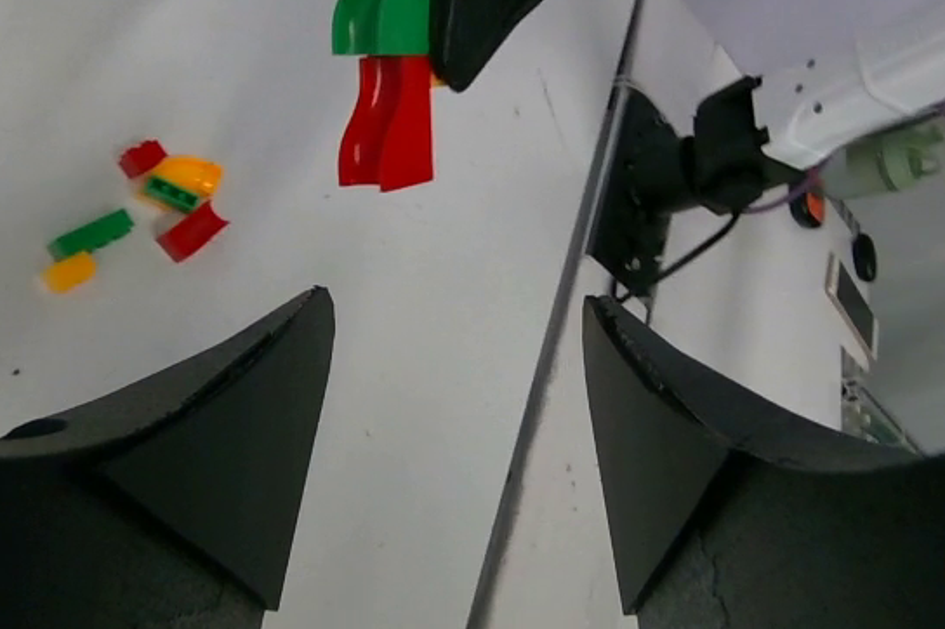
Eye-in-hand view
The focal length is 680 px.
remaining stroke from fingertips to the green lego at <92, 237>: 9.9 centimeters
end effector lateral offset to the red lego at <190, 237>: 13.5 centimeters to the left
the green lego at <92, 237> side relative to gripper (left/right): Left
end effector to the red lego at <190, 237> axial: 11.8 centimeters
